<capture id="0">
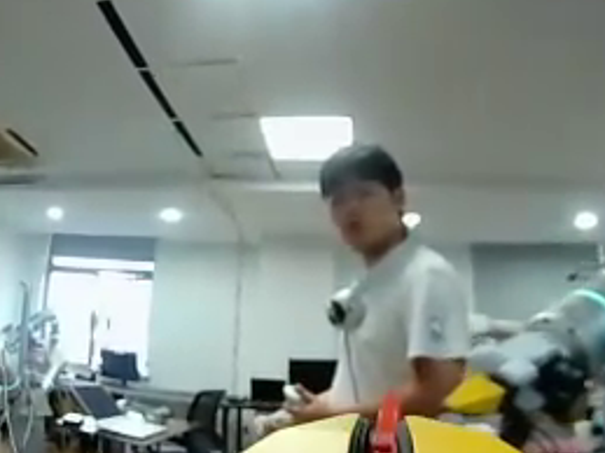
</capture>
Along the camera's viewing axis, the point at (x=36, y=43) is 2.31m out.
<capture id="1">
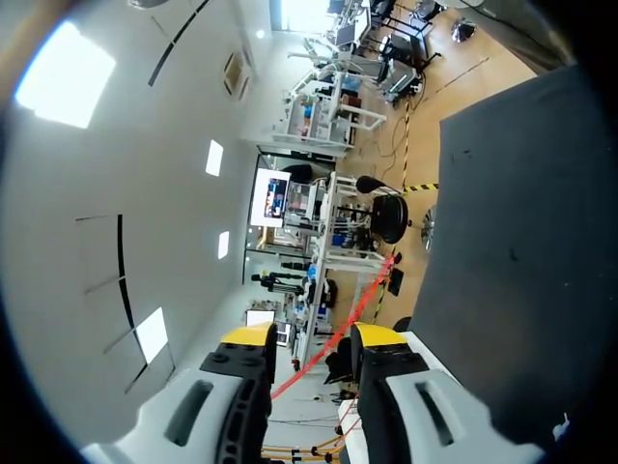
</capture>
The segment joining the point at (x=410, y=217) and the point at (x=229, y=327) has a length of 3.95m.
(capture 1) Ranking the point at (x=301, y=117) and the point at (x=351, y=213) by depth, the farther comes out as the point at (x=301, y=117).
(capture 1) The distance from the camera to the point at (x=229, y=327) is 3.74m.
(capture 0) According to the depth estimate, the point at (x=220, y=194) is 4.24m from the camera.
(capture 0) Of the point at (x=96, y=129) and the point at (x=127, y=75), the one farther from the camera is the point at (x=96, y=129).
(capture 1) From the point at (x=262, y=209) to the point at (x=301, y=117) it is 3.04m.
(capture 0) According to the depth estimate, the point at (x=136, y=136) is 3.43m from the camera.
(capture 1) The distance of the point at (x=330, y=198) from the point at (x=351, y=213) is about 1.50m.
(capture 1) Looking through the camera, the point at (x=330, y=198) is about 1.75m away.
